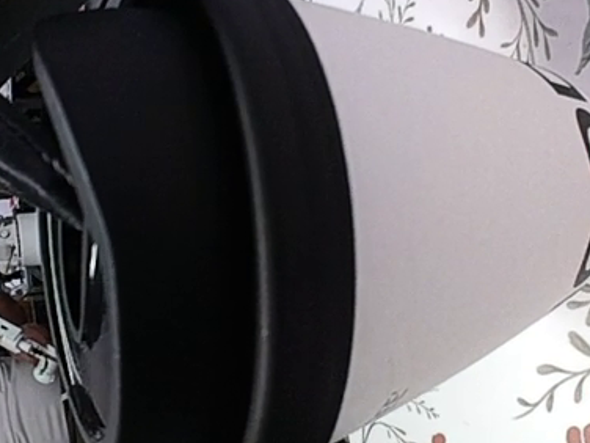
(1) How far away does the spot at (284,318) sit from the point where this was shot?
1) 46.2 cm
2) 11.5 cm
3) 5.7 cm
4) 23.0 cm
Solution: 3
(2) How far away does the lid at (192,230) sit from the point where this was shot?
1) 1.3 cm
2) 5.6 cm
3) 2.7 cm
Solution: 2
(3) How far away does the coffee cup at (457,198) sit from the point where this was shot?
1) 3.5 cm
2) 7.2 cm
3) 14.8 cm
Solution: 2
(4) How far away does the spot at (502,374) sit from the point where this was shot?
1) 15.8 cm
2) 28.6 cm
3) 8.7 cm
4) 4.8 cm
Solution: 1
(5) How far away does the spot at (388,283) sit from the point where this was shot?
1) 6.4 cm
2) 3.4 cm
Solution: 1
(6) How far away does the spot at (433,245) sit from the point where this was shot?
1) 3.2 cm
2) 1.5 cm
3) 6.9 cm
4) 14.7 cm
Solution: 3
